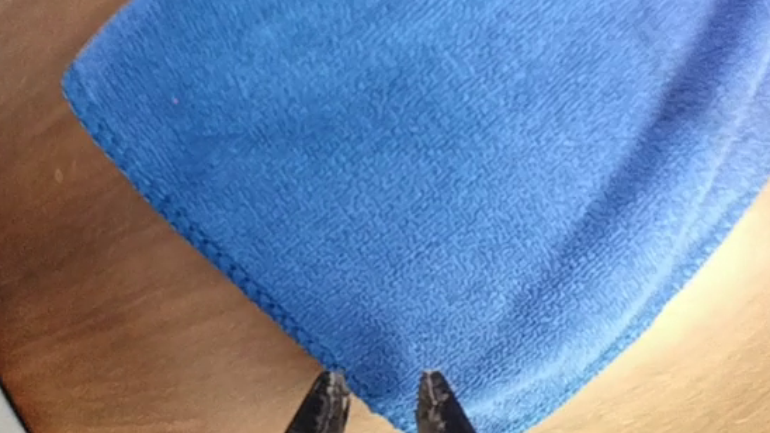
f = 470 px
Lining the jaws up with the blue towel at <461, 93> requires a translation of 0.018 m to the right and 0.056 m up.
